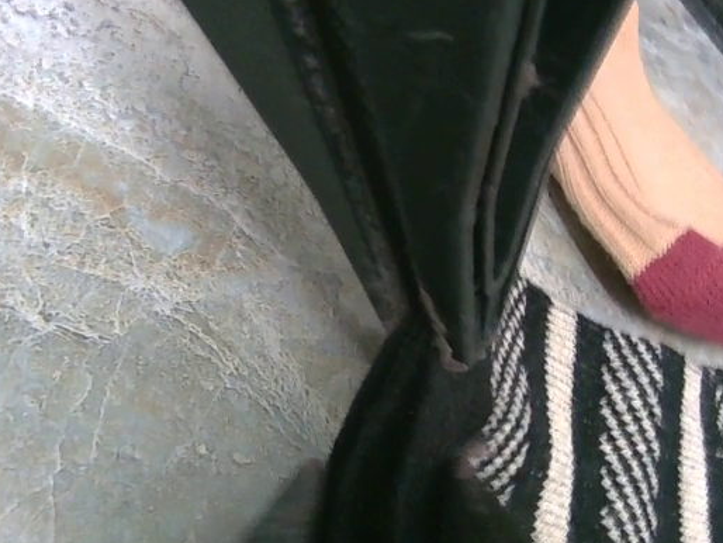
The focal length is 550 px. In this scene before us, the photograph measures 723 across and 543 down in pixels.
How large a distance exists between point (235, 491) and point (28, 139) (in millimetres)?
78

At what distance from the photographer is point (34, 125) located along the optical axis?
0.360ft

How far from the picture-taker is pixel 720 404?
14.3 cm

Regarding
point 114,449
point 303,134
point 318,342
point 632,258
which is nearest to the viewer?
point 303,134

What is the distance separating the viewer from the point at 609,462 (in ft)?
0.40

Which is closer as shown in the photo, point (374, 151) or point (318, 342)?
point (374, 151)

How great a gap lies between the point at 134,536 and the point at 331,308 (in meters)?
0.06

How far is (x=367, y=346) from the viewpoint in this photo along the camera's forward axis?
0.12 m

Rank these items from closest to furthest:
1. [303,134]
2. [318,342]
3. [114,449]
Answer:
[303,134], [114,449], [318,342]

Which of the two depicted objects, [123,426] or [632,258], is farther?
[632,258]

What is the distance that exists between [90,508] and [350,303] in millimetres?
62

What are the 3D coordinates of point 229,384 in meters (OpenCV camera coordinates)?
(-0.025, 0.021, 0.103)

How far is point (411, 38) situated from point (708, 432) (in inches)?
5.38

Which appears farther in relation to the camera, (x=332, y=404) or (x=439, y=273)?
(x=332, y=404)

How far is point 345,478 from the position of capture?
9.1 centimetres

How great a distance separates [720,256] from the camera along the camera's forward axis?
0.15 metres

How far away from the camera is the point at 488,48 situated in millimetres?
45

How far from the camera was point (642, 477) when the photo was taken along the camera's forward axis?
0.402 feet

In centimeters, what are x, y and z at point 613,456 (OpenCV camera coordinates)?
(5.7, 4.2, 12.1)

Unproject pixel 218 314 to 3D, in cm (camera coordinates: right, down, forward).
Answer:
(-2.8, 0.8, 10.8)

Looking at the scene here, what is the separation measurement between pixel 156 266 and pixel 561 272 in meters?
0.11

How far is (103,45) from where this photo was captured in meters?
0.12
